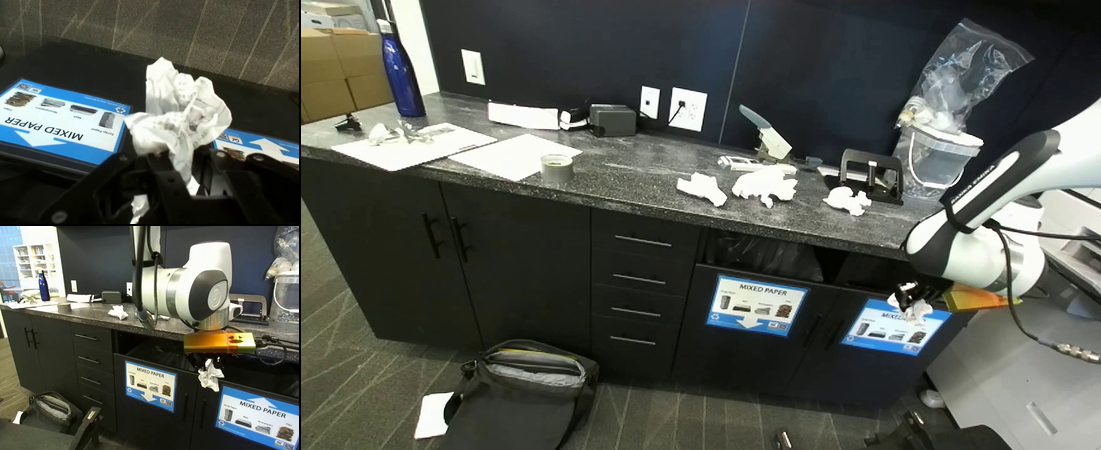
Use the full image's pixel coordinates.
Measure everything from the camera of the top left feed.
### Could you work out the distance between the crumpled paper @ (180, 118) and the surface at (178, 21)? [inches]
31.9 inches.

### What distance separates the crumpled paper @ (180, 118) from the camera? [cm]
14.0 centimetres.

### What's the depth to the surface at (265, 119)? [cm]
66.9 centimetres.

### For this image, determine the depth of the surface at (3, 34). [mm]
934 millimetres.

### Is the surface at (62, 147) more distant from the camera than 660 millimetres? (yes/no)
No.

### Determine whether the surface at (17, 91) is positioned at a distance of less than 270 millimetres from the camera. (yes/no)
No.

